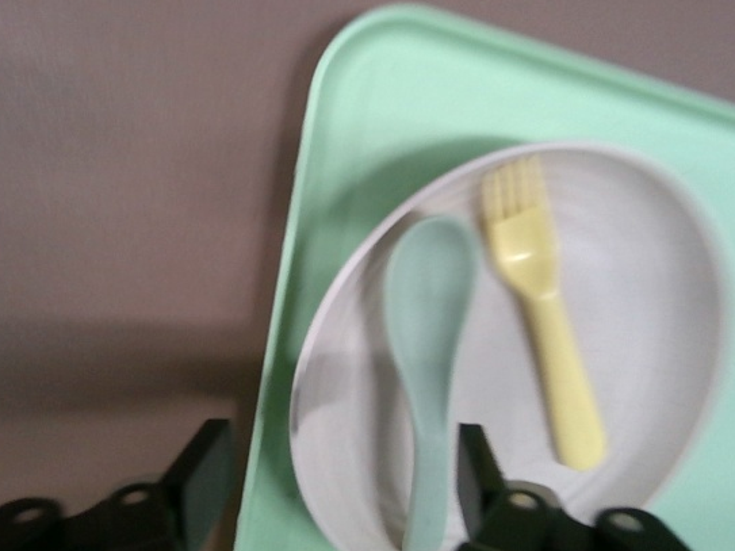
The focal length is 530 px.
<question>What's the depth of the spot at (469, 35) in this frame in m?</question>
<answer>0.180</answer>
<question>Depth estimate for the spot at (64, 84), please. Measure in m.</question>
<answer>0.159</answer>
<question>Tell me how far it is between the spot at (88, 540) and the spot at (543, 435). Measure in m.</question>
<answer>0.188</answer>
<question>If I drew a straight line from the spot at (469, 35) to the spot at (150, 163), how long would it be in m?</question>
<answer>0.116</answer>
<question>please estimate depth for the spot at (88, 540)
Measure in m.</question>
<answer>0.106</answer>
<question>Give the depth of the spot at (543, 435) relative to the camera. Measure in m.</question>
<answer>0.236</answer>
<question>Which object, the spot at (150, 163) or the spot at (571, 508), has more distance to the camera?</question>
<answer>spot at (571, 508)</answer>
